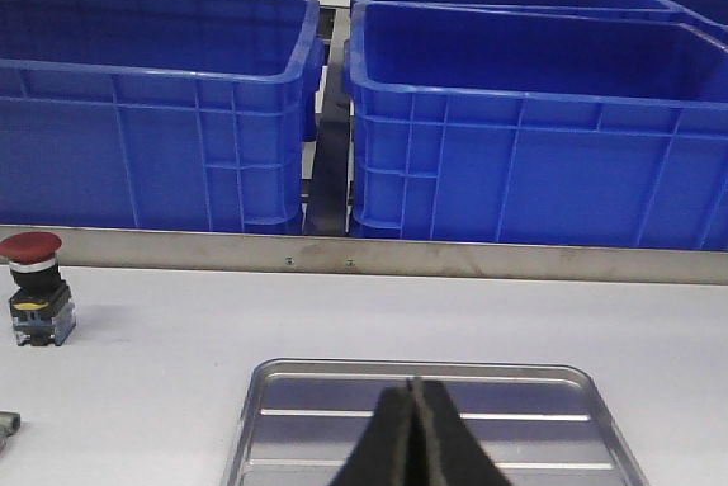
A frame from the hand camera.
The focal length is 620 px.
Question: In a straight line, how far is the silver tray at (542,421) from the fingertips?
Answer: 12.5 inches away.

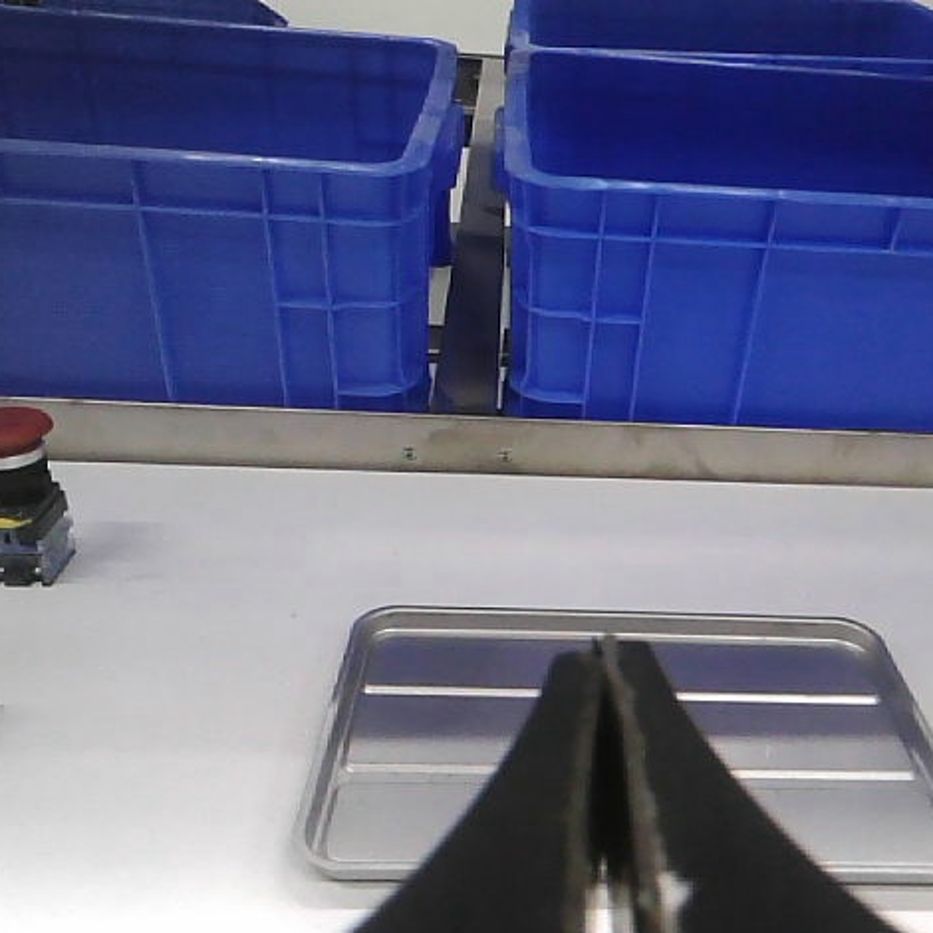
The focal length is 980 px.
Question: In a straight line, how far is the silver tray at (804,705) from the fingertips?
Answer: 12.5 inches away.

